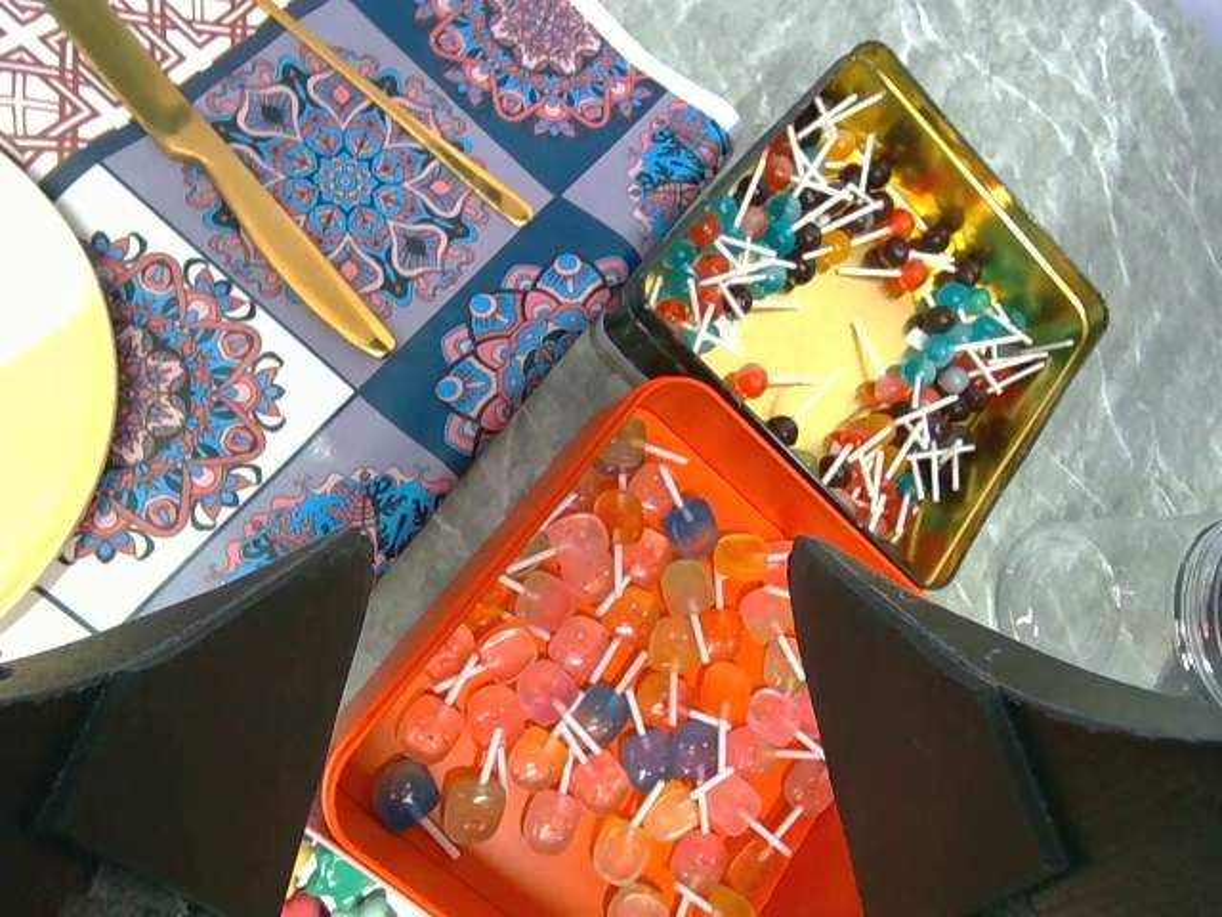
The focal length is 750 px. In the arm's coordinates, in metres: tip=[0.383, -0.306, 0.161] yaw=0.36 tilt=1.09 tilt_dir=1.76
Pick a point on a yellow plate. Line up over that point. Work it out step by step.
Yellow plate: at (29, 383)
Spot straight below the gripper: (498, 568)
Offset right in the image ≈ -0.147 m
Offset up in the image ≈ 0.055 m
Image right, in the arm's axes = (cos(yaw), sin(yaw)) = (cos(0.36), sin(0.36)) = (0.936, 0.352)
Image up, in the arm's axes = (-sin(yaw), cos(yaw)) = (-0.352, 0.936)
Move = offset right × image right + offset up × image up = -0.147 × (0.936, 0.352) + 0.055 × (-0.352, 0.936) = (-0.157, 0.000) m
New position = tip + move = (0.383, -0.306) + (-0.157, 0.000) = (0.226, -0.306) m
Length of the move = √((-0.157)² + 0.000²) = 0.157 m
Lined up to begin with (within 0.02 m)? 0.157 ≥ 0.02, so no
